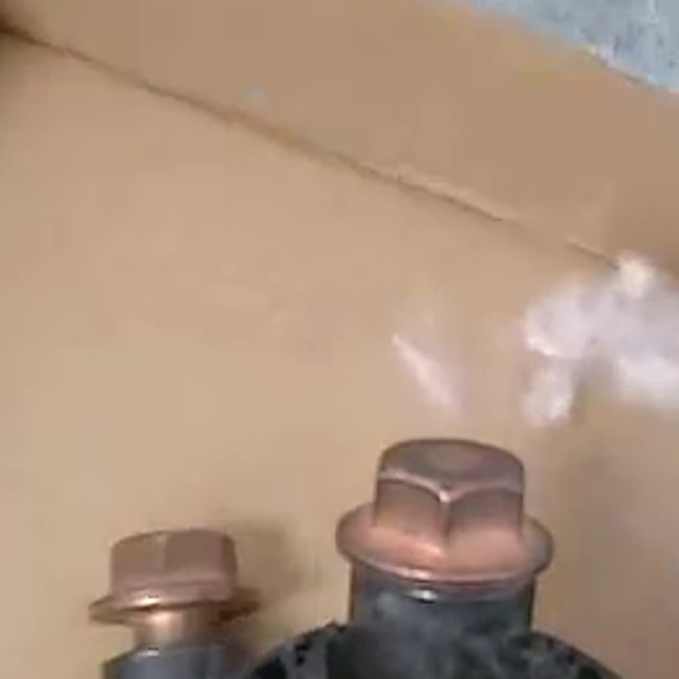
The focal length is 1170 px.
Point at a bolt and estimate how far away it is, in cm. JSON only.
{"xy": [443, 526], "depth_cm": 11.4}
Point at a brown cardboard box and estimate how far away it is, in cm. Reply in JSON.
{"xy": [61, 183], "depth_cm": 20.4}
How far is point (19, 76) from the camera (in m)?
0.209
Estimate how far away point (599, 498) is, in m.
0.203
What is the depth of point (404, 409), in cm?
20.1
